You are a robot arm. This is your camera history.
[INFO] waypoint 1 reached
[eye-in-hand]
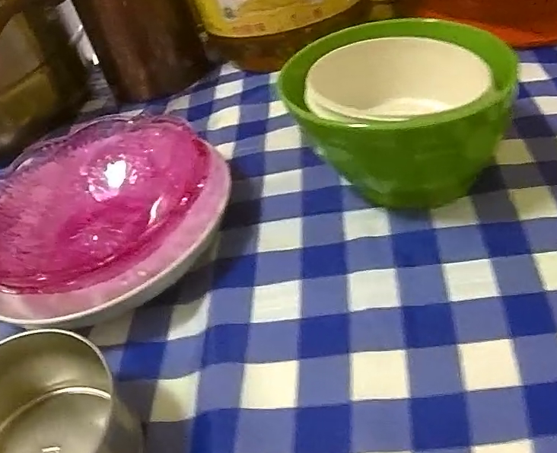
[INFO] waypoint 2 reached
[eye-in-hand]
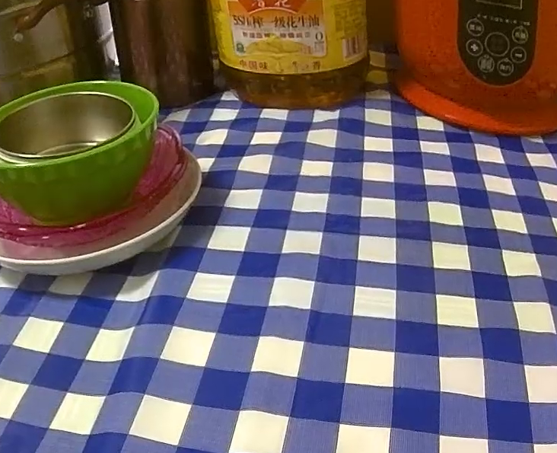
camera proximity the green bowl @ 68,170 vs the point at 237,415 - The point at 237,415
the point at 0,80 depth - 23 inches
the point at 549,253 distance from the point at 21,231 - 16 inches
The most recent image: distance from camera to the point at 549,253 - 16 inches
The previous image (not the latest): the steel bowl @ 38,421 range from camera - 11 inches
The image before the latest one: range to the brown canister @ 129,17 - 21 inches
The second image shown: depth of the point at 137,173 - 16 inches
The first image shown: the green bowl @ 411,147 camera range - 12 inches
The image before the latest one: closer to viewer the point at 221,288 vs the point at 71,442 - The point at 71,442
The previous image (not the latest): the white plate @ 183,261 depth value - 13 inches
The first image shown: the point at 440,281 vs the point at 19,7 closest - The point at 440,281
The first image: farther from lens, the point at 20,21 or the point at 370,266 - The point at 20,21
